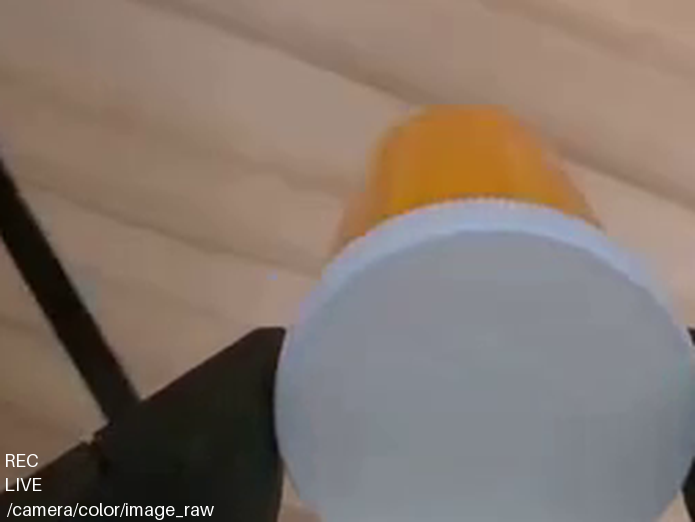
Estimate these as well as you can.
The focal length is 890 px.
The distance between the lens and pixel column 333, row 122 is 0.226 m.
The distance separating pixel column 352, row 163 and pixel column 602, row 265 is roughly 0.146 m.
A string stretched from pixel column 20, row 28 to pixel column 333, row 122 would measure 0.083 m.
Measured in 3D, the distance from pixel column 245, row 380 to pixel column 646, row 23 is 0.163 m.
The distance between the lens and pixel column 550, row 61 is 0.216 m.
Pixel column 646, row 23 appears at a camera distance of 0.212 m.
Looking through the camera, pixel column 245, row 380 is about 0.090 m away.
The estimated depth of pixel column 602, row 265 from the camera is 0.086 m.
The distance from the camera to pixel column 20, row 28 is 0.229 m.
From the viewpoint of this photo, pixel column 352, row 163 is 0.228 m away.
